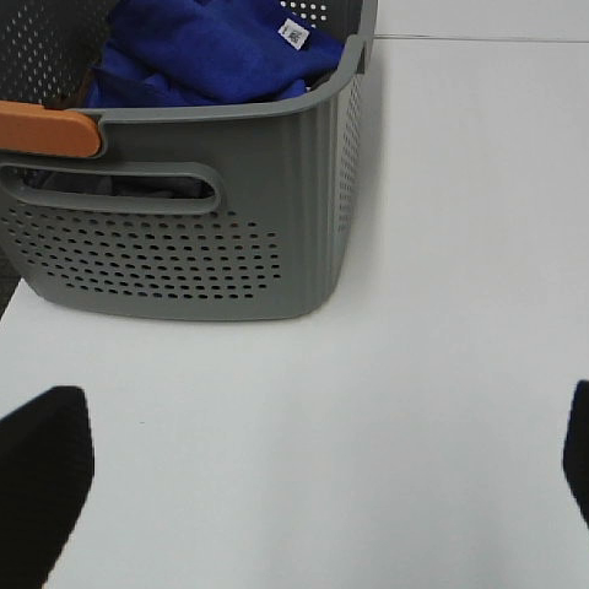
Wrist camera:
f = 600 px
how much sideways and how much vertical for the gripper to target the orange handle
Move the gripper 0.144m to the left and 0.034m up.
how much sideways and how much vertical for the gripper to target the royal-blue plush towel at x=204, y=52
Move the gripper 0.093m to the left and 0.061m up.
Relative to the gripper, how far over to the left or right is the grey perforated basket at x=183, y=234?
Looks like 0.082m to the left.
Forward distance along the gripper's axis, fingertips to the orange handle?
Around 0.193m to go.
